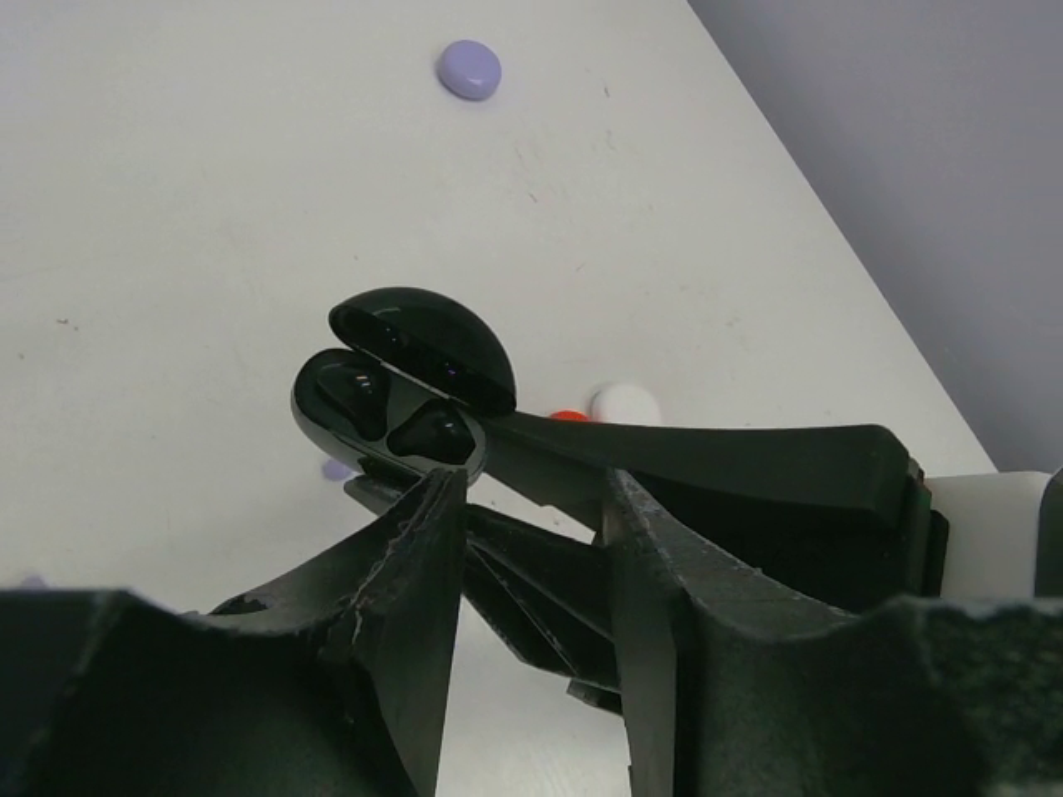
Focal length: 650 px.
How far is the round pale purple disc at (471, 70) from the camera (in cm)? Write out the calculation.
Physical size ≈ 5.0 cm
Edge pixels: (441, 55), (499, 84)
Size in the image = √((499 - 441)² + (84 - 55)²) = 65 px
Depth = focal length × physical size / size in the image = 650 × 5.0 / 65 = 50.0 cm
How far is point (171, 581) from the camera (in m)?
0.335
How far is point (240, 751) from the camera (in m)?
0.047
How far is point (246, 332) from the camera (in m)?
0.394
